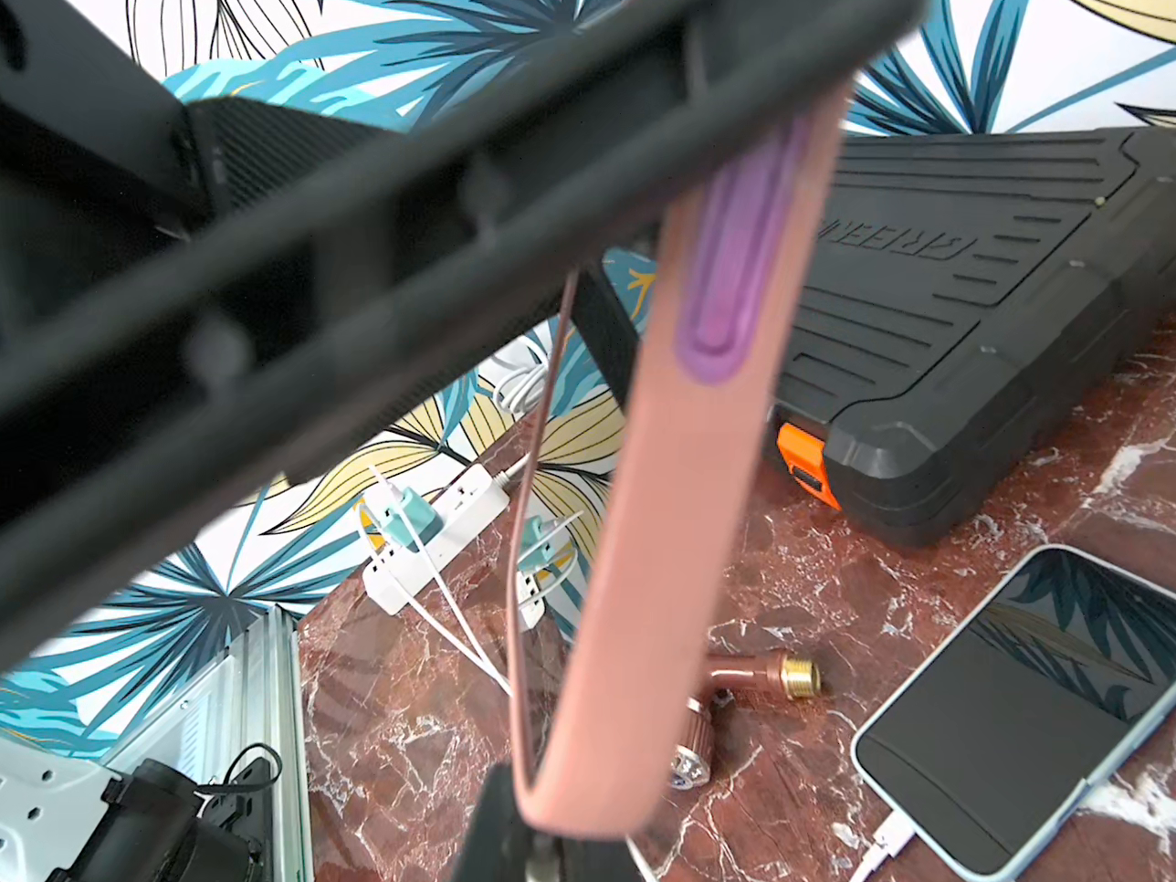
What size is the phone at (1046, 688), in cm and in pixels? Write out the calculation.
Physical span: about 15.2 cm
Edges: (915, 826), (1149, 582)
Span in the image = sqrt((1149 - 915)^2 + (826 - 582)^2) = 338 px
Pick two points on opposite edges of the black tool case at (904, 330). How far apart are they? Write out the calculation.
Physical span: about 27.2 cm
Edges: (780, 452), (1111, 129)
Span in the image = sqrt((1111 - 780)^2 + (452 - 129)^2) = 462 px
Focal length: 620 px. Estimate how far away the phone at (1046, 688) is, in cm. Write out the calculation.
Depth = focal length * physical span / span in the image = 620 * 15.2 / 338 = 27.9 cm
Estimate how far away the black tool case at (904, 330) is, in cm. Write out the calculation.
Depth = focal length * physical span / span in the image = 620 * 27.2 / 462 = 36.5 cm
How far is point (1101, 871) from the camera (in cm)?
24.2
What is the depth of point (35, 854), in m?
0.350
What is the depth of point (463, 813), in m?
0.418
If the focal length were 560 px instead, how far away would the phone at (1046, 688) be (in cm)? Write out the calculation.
Depth = focal length * physical span / span in the image = 560 * 15.2 / 338 = 25.2 cm
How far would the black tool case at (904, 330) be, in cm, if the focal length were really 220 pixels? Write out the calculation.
Depth = focal length * physical span / span in the image = 220 * 27.2 / 462 = 13.0 cm
